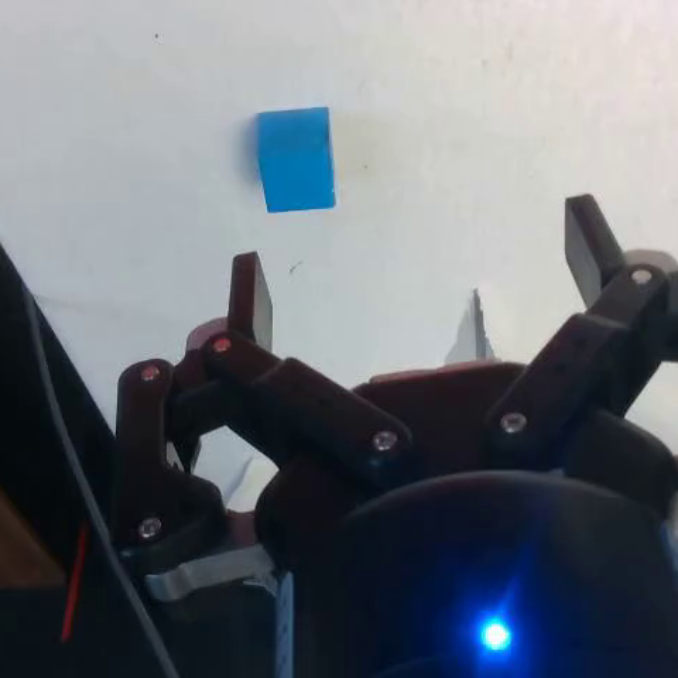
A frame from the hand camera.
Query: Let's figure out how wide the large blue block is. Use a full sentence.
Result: Width-wise, the large blue block comes in at 52 millimeters.
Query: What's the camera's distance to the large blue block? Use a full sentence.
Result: In this image, the depth of the large blue block is roughly 571 millimeters.
